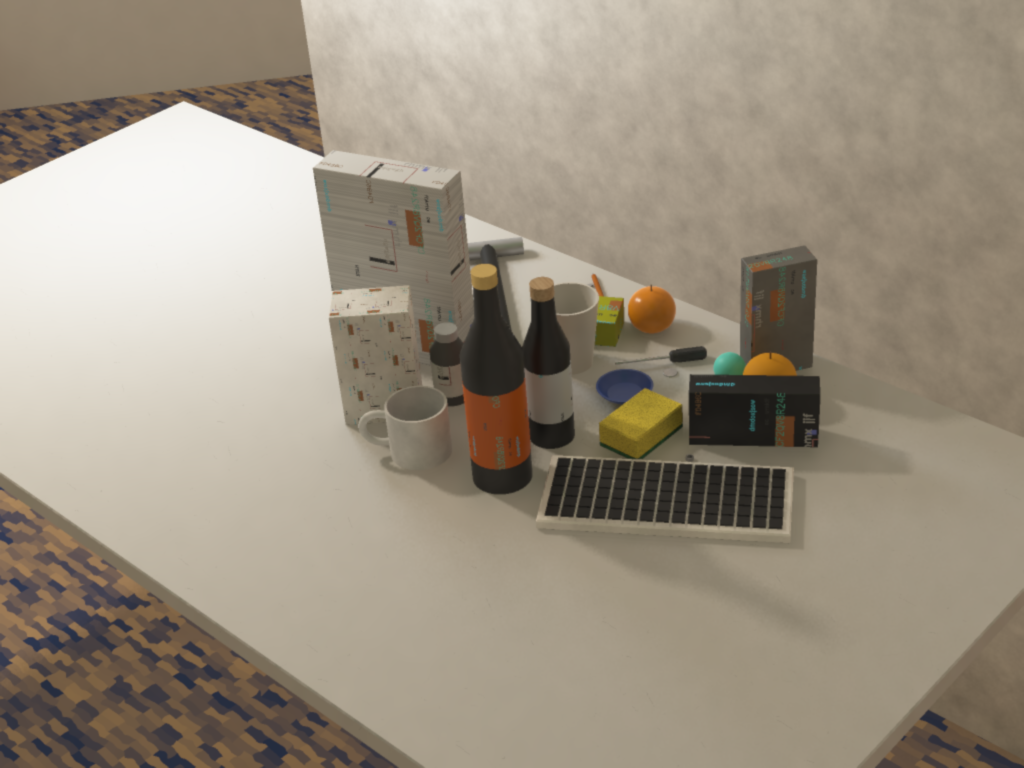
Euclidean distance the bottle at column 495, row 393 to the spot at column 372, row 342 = 0.23m
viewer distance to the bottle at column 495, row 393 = 1.91m
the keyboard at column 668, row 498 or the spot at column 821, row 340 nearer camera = the keyboard at column 668, row 498
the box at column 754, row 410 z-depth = 2.01m
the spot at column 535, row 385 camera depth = 2.01m
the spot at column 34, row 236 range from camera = 2.63m
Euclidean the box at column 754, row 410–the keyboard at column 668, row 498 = 0.17m
